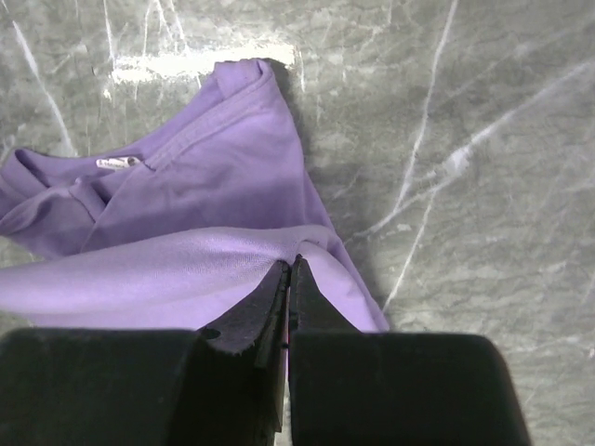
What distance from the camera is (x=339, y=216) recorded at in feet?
0.827

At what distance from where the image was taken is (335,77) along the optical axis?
0.215 meters

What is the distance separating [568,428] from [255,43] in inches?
15.26

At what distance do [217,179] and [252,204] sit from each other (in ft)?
0.095

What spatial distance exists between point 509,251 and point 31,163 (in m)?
0.346

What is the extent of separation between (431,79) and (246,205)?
0.139 m

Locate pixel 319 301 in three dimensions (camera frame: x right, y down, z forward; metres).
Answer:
(0.004, 0.022, 0.098)

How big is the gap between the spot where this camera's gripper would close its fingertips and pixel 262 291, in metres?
0.044

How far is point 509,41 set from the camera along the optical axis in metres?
0.194

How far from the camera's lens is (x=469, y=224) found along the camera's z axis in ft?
0.791

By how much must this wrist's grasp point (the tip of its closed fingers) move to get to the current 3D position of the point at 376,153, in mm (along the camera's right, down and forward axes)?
(51, -61, 81)

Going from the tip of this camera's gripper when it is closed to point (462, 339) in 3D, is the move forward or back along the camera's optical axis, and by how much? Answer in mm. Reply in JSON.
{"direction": "back", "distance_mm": 116}

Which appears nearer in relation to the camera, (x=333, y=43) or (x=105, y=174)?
(x=333, y=43)

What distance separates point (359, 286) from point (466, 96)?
0.140 m

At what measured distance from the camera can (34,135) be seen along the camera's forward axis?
10.20 inches

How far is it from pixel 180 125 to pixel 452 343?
0.778 feet

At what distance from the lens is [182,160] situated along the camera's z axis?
0.244 meters

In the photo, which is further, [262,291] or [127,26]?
[127,26]

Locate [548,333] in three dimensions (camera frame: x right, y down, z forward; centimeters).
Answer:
(18.0, 8.3, 26.8)

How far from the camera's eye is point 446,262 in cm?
25.5

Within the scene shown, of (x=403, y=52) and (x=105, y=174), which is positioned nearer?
(x=403, y=52)

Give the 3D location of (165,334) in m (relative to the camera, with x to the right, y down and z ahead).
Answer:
(-0.013, 0.011, 0.034)

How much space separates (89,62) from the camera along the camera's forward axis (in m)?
0.231

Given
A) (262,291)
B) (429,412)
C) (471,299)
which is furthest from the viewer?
(471,299)

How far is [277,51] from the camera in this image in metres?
0.213

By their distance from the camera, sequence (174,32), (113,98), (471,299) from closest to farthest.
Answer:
(174,32) → (113,98) → (471,299)

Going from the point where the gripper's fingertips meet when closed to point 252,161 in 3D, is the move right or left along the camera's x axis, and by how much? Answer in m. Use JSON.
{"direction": "left", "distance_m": 0.029}
